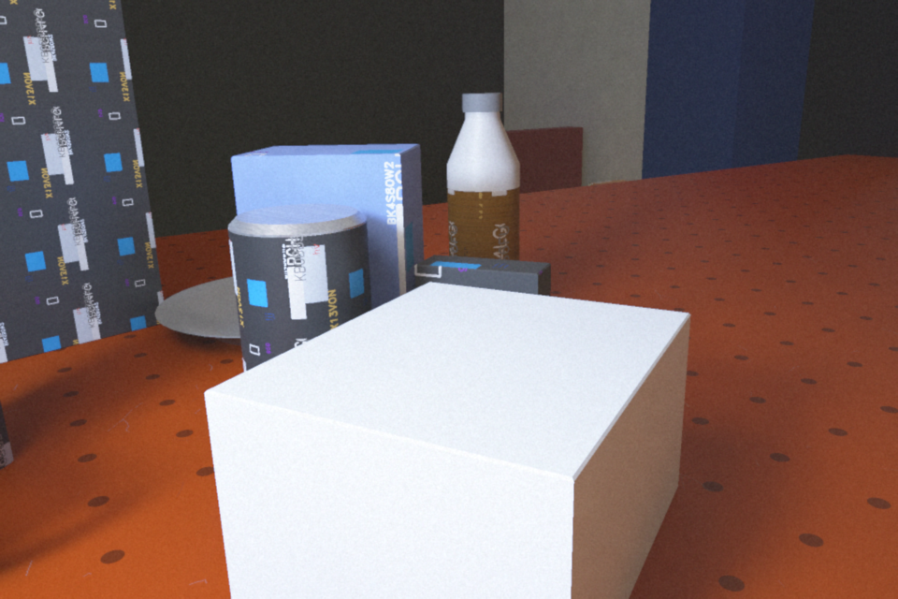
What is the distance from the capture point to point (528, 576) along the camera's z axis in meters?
0.20

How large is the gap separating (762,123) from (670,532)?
6.192ft

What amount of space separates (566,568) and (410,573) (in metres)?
0.05

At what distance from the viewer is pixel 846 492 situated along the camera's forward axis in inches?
12.79

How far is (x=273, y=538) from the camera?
24.5 cm

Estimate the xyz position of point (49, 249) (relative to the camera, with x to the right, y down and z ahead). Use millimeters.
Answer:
(-285, -36, 515)

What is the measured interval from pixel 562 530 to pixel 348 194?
241 millimetres

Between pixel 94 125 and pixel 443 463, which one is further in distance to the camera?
pixel 94 125

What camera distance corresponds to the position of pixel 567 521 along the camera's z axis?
18.6cm

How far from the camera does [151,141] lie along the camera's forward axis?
281.7cm

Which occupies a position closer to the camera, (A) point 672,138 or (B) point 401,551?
(B) point 401,551

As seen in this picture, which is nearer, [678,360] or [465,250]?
[678,360]

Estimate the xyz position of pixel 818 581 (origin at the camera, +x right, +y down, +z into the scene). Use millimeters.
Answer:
(137, 105, 268)

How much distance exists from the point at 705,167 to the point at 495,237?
1.61 m

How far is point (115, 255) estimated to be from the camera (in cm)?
54.8

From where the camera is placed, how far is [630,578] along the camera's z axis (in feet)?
0.85

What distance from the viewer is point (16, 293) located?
50.6 centimetres
